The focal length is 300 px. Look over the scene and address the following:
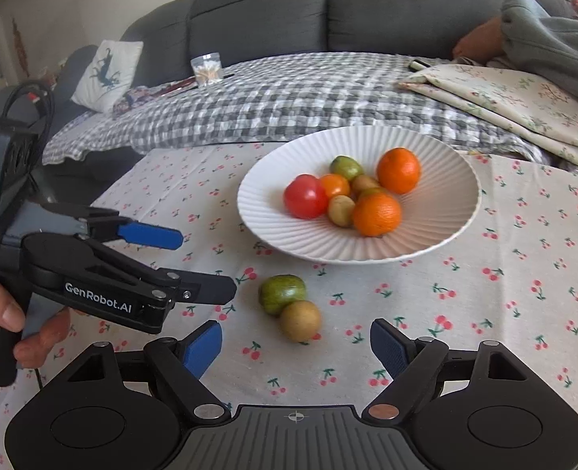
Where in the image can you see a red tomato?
(305, 197)

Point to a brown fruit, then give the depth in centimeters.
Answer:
(300,321), 18.1 centimeters

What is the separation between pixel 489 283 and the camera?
0.19 m

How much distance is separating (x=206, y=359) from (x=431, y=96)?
16.05 inches

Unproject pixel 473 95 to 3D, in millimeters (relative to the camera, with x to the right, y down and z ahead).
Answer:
(239, -189, 305)

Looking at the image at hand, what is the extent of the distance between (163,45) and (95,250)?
129.3 cm

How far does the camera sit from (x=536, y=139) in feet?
0.85

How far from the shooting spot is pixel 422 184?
0.26 meters

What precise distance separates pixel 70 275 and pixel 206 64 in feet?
2.25

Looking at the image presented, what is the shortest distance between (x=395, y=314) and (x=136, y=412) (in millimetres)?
175

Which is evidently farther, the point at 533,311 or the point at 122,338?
the point at 122,338

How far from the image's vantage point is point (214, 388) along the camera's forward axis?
0.17 m

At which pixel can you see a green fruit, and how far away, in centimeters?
(282, 293), 20.0 centimeters

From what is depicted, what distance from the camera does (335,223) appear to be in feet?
0.83

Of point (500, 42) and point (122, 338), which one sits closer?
point (122, 338)

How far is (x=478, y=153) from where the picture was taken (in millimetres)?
286

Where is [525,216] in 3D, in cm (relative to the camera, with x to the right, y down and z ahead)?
(22.9, -2.2, 22.3)

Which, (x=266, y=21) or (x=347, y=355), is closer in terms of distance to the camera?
(x=347, y=355)

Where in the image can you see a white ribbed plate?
[448,225]

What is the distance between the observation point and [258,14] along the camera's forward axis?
81.1 cm

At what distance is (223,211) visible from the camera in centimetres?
32.7
